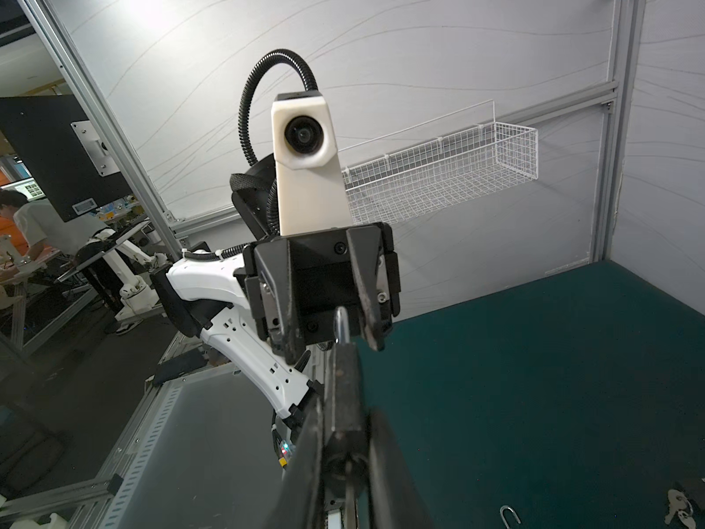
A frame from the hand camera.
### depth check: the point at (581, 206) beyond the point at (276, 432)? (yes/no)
Yes

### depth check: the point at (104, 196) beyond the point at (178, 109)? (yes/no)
Yes

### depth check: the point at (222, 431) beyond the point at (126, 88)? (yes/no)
Yes

